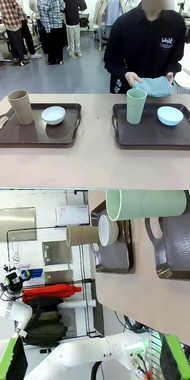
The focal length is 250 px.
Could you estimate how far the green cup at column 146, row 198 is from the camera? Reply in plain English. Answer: It's roughly 468 millimetres from the lens.
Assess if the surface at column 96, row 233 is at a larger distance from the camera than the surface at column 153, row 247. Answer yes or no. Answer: Yes.
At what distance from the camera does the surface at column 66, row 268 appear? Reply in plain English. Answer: About 5204 millimetres.
